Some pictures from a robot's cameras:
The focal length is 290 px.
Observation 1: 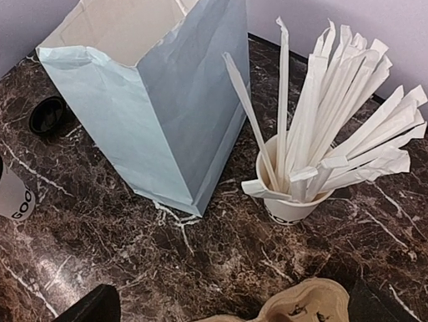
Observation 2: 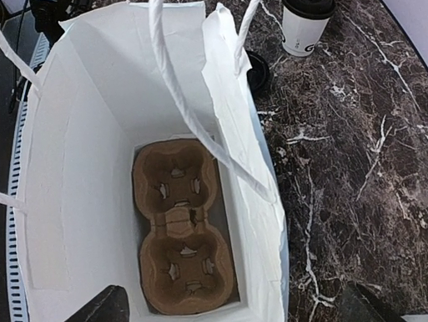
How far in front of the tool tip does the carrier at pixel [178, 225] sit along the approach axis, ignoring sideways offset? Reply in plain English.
19.8 cm forward.
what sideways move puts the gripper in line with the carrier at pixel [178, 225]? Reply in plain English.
Maybe 6.5 cm to the left.
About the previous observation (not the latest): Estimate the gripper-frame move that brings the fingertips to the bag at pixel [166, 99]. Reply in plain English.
4.8 cm to the left, 4.1 cm up and 13.0 cm forward.
